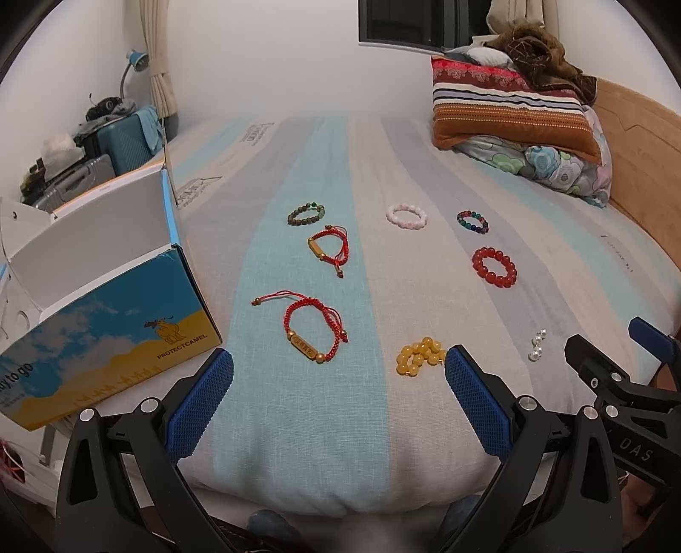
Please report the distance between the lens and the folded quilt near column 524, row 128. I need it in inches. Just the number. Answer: 23.8
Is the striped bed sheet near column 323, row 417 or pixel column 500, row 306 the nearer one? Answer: striped bed sheet near column 323, row 417
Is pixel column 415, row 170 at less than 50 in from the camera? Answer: Yes
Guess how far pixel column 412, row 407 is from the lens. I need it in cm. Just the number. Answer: 18.9
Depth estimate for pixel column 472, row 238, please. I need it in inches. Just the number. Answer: 14.5
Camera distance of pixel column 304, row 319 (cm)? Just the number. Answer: 25.4
